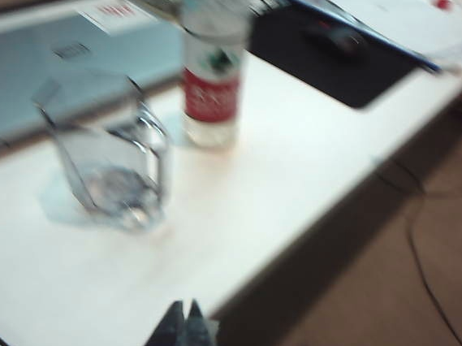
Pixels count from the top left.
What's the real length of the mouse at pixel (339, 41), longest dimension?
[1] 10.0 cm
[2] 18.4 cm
1
